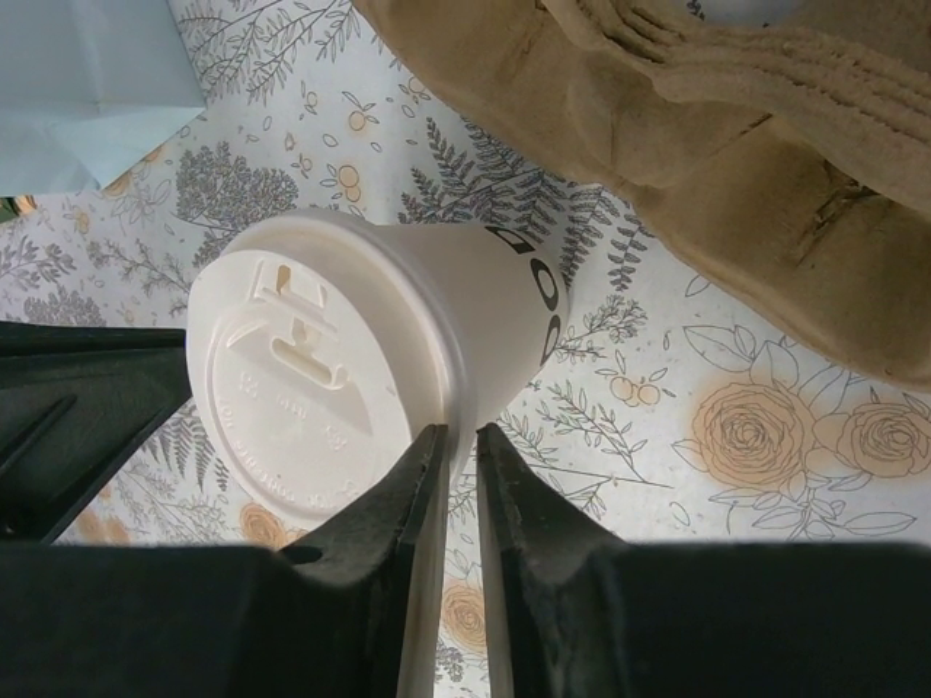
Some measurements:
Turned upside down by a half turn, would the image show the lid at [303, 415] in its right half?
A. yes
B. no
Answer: A.
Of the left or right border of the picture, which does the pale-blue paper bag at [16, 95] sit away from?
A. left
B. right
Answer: B.
